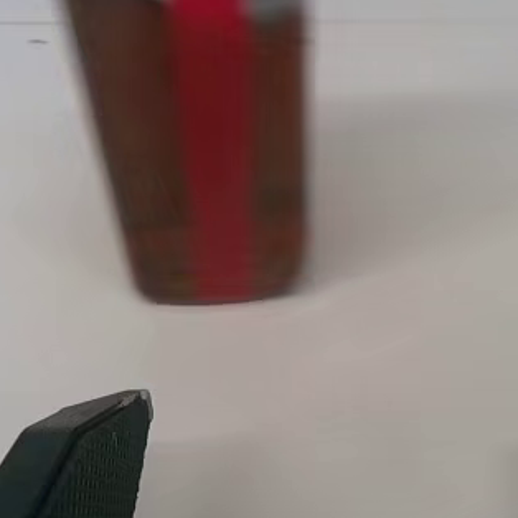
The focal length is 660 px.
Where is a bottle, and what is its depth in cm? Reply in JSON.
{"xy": [188, 40], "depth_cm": 11.1}
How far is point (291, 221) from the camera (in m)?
0.146
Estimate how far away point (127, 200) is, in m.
0.135
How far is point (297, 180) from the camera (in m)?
0.139
